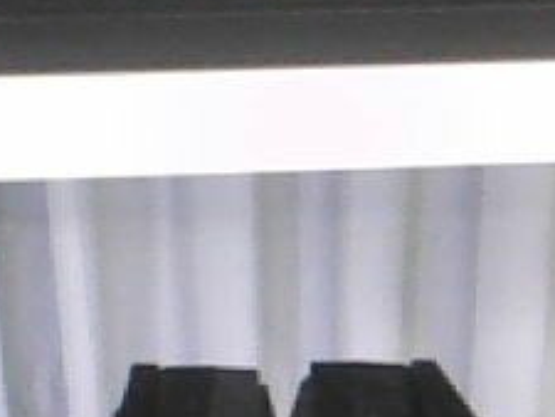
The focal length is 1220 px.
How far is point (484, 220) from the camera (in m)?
1.314
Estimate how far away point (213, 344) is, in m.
1.351
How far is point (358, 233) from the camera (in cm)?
129.6
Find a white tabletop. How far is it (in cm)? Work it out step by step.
Pixel: (238, 112)
Opposite edges: (282, 69), (285, 171)
Span in pixels = √((285 − 282)² + (171 − 69)²) = 102 px
Real span ≈ 3.8 cm
Depth = focal length × real span / span in pixels = 1220 × 3.8 / 102 = 45.5 cm
